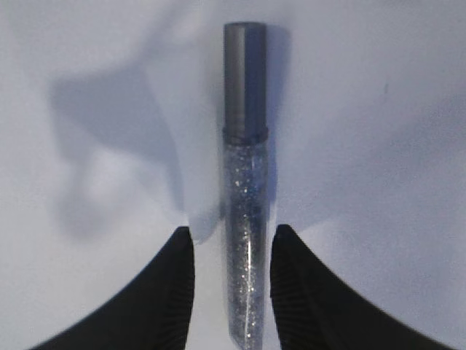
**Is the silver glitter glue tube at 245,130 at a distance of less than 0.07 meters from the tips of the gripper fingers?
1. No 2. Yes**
2. Yes

